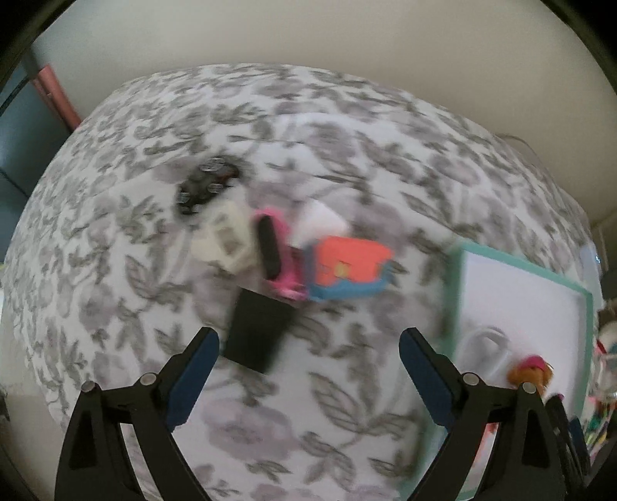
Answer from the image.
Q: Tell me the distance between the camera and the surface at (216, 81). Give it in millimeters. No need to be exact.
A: roughly 303 millimeters
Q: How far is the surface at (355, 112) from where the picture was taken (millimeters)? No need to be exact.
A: roughly 256 millimeters
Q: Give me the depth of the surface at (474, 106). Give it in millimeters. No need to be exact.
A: roughly 260 millimeters
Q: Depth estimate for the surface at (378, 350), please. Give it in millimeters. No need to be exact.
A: roughly 170 millimeters
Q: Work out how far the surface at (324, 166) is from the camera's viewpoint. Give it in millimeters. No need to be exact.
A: roughly 221 millimeters
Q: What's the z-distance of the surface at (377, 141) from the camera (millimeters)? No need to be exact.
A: roughly 237 millimeters
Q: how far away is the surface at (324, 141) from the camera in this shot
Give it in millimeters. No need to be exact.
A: roughly 234 millimeters
